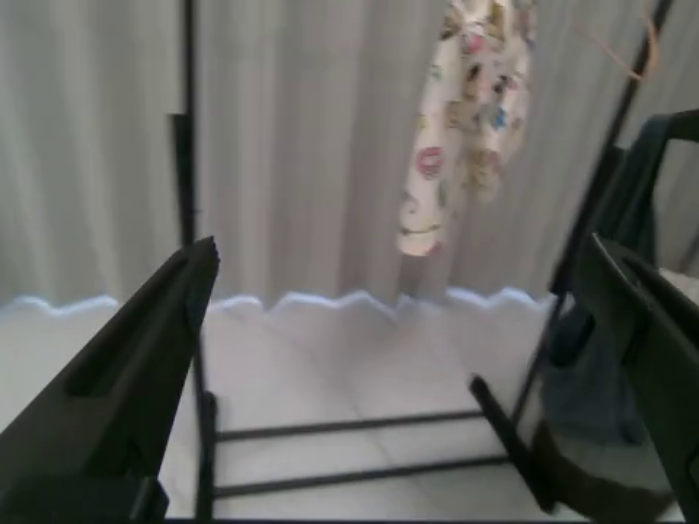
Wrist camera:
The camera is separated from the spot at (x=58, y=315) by 1.37 metres.
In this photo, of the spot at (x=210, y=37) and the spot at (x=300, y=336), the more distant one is the spot at (x=300, y=336).
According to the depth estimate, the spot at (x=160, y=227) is 1.38 metres from the camera.
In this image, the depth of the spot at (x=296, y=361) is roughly 1.32 metres.
